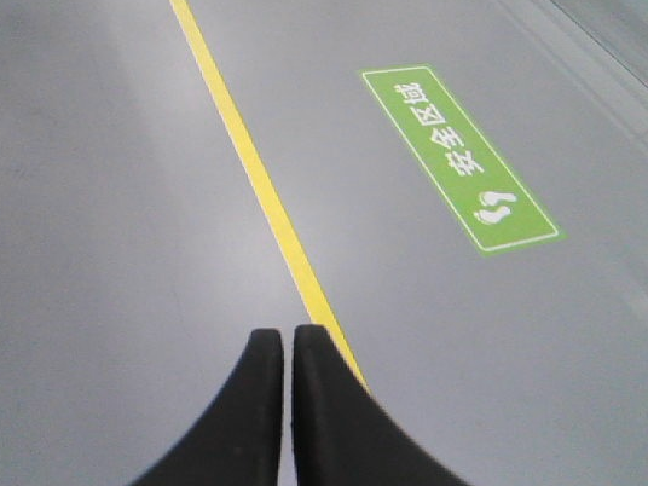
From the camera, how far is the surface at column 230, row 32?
1.914 m, roughly.
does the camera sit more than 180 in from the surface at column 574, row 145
No
